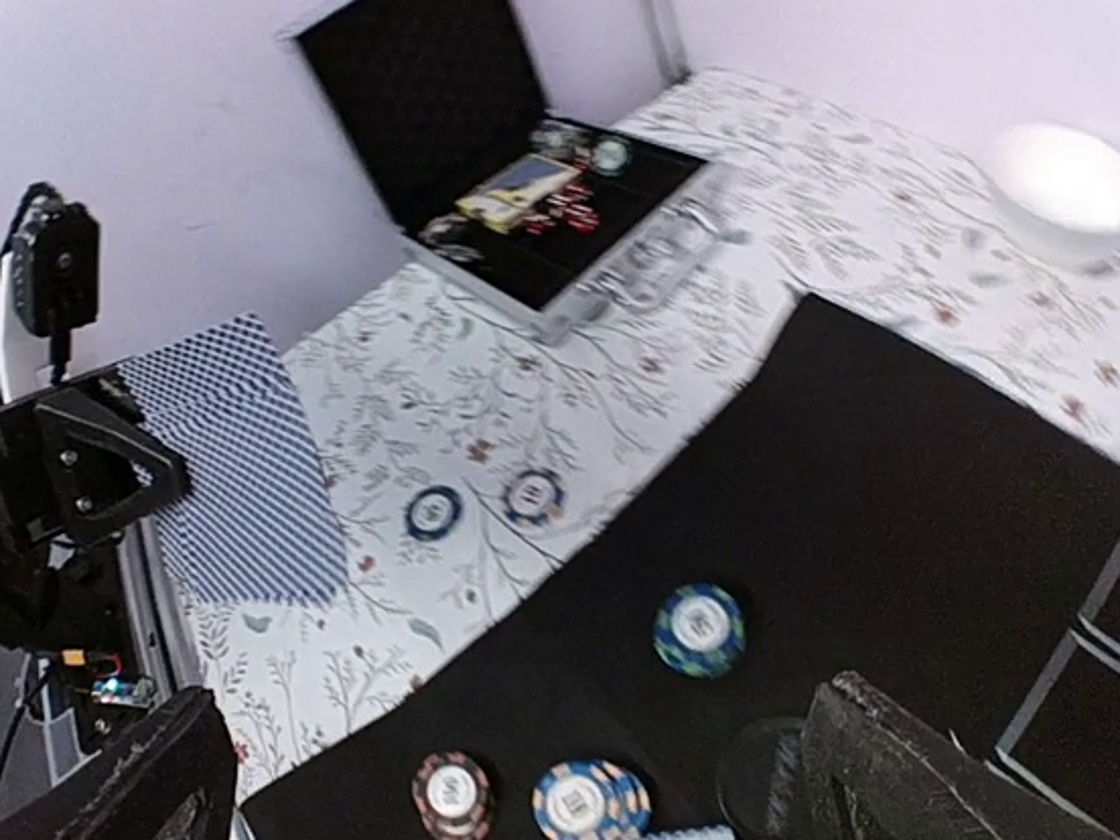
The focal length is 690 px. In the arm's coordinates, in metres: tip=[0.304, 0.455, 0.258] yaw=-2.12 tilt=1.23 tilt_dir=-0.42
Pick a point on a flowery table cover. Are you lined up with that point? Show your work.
Flowery table cover: pixel (423, 390)
Where the gripper would land, going straight down: (698, 836)
Gap right in the image ≈ -0.154 m
Gap up in the image ≈ 0.321 m
Image right, in the arm's axes = (cos(yaw), sin(yaw)) = (cos(-2.12), sin(-2.12)) = (-0.522, -0.853)
Image up, in the arm's axes = (-sin(yaw), cos(yaw)) = (0.853, -0.522)
Move = gap right × image right + gap up × image up = -0.154 × (-0.522, -0.853) + 0.321 × (0.853, -0.522) = (0.354, -0.036) m
Target = tip + move = (0.304, 0.455) + (0.354, -0.036) = (0.658, 0.419) m
Length of the move = √(0.354² + (-0.036)²) = 0.356 m
Lined up (within 0.02 m)? 0.356 ≥ 0.02, so no
